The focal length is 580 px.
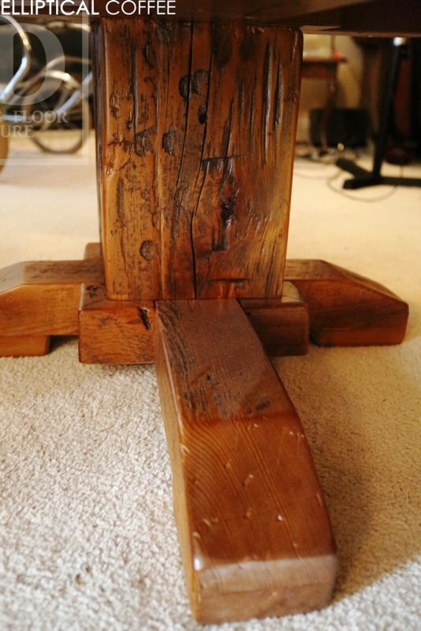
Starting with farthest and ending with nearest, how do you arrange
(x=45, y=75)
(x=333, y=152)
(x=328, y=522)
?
(x=333, y=152) > (x=45, y=75) > (x=328, y=522)

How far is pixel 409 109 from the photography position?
2.70m

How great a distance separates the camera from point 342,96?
10.9 feet

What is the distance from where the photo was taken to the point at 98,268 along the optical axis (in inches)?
36.8

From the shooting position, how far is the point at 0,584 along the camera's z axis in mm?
495

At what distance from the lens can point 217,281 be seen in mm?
832

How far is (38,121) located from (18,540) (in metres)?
2.70

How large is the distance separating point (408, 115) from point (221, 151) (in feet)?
7.51

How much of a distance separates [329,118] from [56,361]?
2.57 m

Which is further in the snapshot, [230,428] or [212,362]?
[212,362]

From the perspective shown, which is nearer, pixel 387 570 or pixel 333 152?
pixel 387 570

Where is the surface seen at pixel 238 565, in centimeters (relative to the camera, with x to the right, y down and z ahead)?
(2, 20, 46)

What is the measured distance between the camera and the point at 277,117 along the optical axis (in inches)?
29.7

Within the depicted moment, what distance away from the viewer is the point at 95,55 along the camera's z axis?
0.93 m

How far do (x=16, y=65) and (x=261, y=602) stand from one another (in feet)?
9.64

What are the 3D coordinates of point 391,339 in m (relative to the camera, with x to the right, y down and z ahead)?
(0.31, 0.04, 0.98)

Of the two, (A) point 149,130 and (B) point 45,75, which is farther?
(B) point 45,75

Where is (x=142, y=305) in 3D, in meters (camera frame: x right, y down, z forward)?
(-0.10, -0.01, 0.81)

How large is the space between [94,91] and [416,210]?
120 cm

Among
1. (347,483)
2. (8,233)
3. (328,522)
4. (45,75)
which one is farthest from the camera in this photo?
(45,75)

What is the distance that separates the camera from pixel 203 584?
0.45m

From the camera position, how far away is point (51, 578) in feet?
1.65

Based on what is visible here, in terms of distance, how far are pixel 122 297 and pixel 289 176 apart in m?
0.29
